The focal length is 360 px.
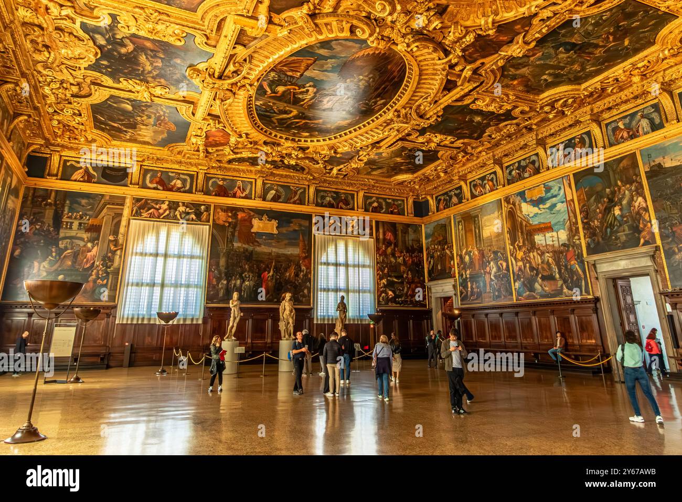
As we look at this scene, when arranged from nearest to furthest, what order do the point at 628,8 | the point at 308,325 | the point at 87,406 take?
the point at 87,406 → the point at 628,8 → the point at 308,325

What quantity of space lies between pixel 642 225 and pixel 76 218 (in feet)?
72.5

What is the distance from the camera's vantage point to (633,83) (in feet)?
39.0

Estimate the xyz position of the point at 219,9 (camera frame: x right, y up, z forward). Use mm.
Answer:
(-3115, 6183, 9117)

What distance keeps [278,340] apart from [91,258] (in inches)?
359

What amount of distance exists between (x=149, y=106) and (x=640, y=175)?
57.6 feet

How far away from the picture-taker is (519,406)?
716 cm

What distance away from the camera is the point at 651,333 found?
10.5m

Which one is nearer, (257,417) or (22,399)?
(257,417)

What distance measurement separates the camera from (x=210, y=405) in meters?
7.21

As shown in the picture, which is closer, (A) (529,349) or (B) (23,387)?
(B) (23,387)

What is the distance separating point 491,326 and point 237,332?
1212 centimetres

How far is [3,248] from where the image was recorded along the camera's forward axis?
1376 cm

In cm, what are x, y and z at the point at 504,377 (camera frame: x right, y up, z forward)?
(539, -417, 1169)

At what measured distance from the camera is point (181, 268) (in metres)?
16.9

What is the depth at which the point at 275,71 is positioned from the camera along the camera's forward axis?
11.6 metres

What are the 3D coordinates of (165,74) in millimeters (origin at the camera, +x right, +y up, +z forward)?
(-5747, 5764, 11641)

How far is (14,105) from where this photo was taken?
41.5ft

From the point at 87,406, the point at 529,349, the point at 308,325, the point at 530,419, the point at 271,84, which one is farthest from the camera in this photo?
the point at 308,325

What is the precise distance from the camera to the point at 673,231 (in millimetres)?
10984

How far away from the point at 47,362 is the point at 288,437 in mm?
13677
